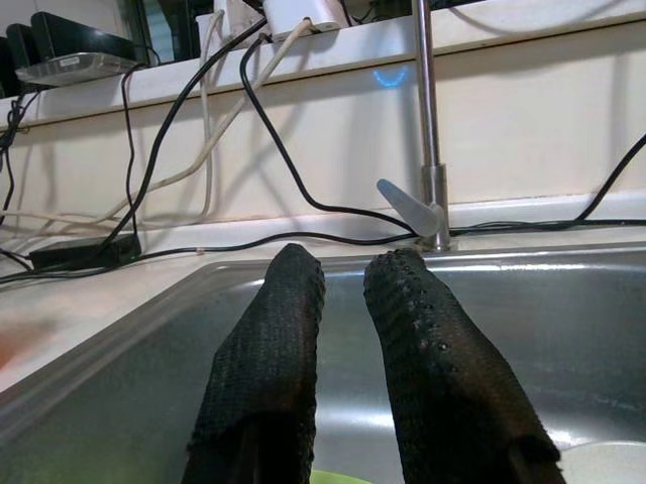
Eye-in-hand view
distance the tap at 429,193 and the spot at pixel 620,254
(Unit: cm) 17.0 centimetres
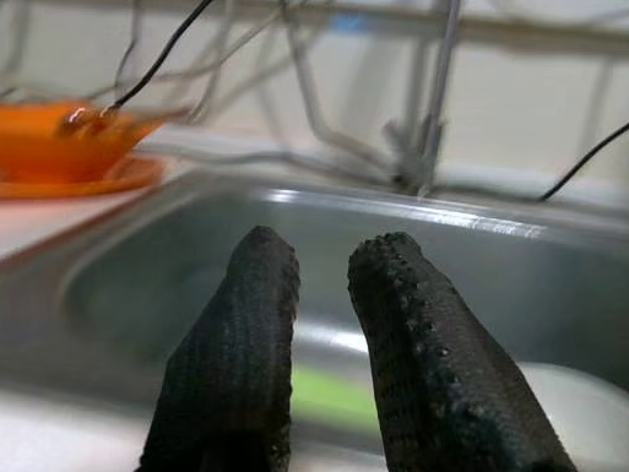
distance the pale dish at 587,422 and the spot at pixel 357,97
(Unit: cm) 41.1 centimetres
